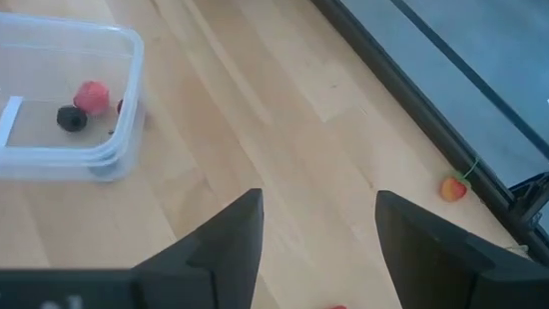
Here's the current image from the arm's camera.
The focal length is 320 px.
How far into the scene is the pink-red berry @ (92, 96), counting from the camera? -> It's 0.313 meters away.
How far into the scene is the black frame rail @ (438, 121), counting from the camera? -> It's 0.352 meters away.
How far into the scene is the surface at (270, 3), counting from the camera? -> It's 0.428 meters away.
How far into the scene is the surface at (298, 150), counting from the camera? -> It's 0.336 meters away.
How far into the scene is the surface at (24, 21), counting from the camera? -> It's 0.267 meters away.
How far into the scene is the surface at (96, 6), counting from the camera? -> It's 0.386 meters away.
